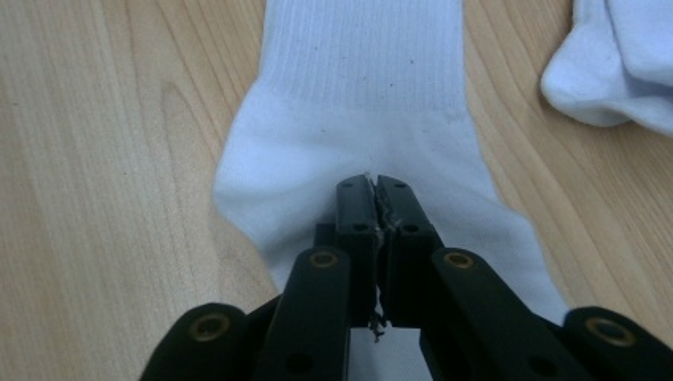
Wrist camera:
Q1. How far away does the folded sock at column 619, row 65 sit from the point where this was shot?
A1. 128 mm

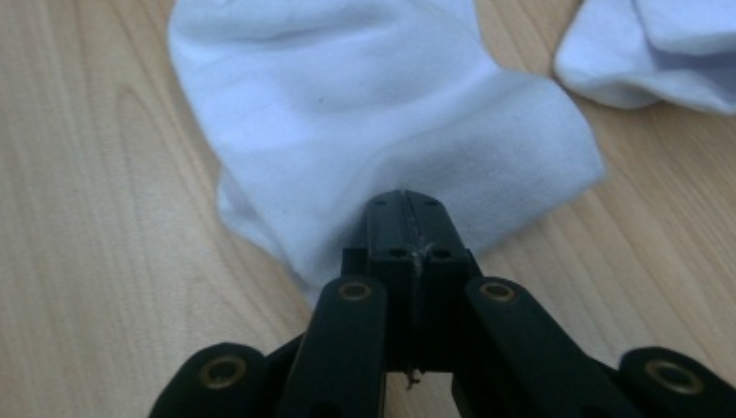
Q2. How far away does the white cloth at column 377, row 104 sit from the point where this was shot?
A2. 104 mm

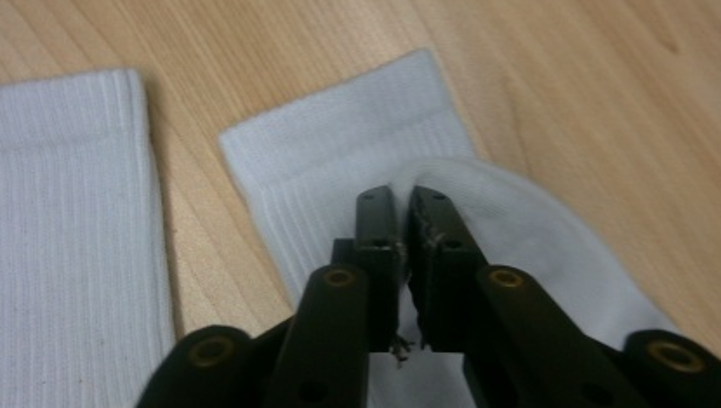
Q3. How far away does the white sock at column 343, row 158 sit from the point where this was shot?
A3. 112 mm

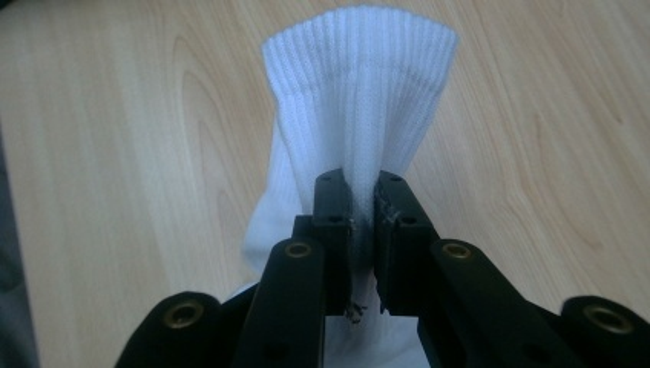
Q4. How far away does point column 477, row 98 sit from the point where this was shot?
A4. 236 mm

